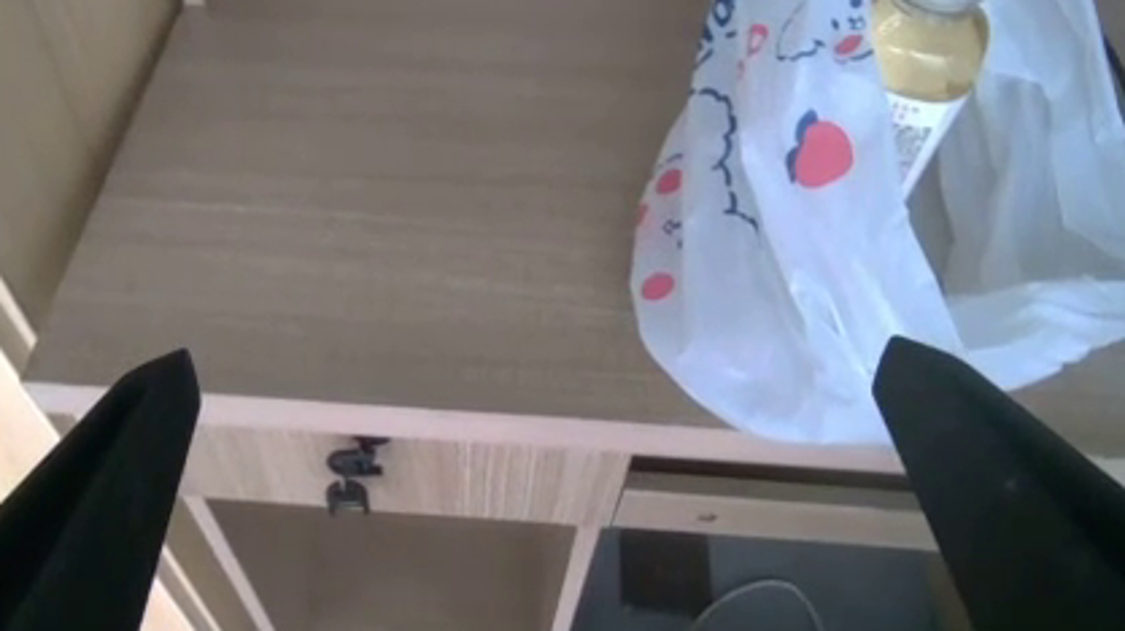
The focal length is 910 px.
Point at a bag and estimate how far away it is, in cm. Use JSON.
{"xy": [783, 273], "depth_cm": 36.6}
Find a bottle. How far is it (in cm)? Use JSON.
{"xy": [926, 17], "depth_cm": 36.2}
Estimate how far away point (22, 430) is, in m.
0.56
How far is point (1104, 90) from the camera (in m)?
0.44
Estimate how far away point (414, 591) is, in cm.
98.6
